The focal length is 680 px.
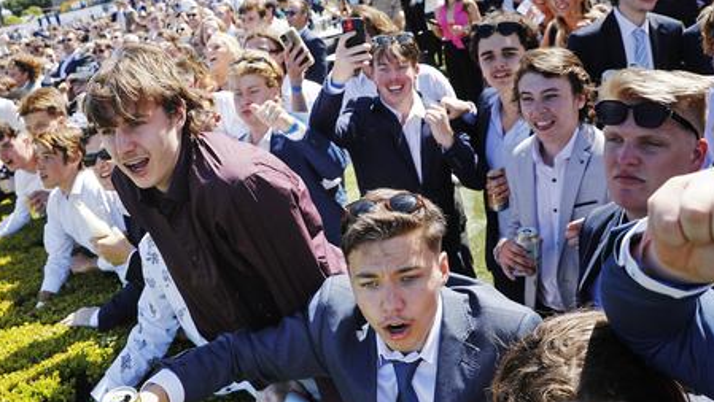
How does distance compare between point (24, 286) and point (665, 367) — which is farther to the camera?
point (24, 286)

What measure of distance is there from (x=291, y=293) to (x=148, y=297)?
38.0 inches

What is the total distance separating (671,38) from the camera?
4747mm

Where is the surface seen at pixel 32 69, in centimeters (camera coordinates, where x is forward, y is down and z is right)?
(850, -172, -423)

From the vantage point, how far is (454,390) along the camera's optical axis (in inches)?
83.1

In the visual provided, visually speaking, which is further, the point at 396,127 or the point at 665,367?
the point at 396,127

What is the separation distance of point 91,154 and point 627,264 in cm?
452

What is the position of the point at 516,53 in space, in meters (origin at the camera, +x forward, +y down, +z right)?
(4.13, -0.88, 0.94)

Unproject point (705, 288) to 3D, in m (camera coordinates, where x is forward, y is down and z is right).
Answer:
(1.19, 0.14, 0.58)

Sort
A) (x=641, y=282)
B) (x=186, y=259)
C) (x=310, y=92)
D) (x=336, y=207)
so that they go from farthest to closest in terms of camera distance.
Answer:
(x=310, y=92)
(x=336, y=207)
(x=186, y=259)
(x=641, y=282)

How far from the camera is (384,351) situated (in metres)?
2.24

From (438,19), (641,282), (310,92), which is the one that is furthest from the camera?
(438,19)

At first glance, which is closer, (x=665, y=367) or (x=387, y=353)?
(x=665, y=367)

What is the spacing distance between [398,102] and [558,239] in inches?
47.6

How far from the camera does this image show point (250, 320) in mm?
2644

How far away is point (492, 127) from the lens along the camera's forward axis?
395 centimetres

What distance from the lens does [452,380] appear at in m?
2.12

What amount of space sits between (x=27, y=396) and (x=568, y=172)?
9.75 feet

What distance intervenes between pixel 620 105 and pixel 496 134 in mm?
1522

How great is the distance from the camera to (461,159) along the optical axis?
3787 mm

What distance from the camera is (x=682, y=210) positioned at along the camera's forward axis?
39.8 inches

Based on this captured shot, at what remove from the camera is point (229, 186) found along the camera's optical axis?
237 centimetres

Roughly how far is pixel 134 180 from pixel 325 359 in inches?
38.6
